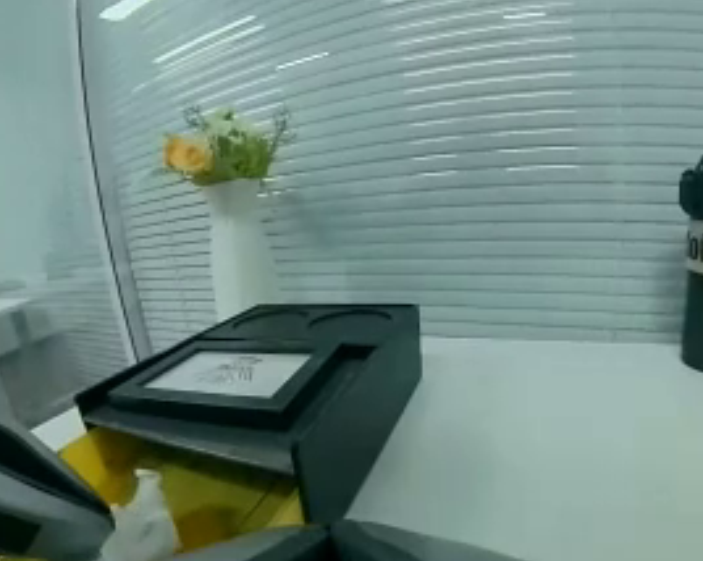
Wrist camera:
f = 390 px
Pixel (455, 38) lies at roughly 0.447m from the camera.
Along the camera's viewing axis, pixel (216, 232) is 0.497m out.
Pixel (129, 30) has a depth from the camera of 0.639m.
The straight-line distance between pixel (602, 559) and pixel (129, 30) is 0.965m.
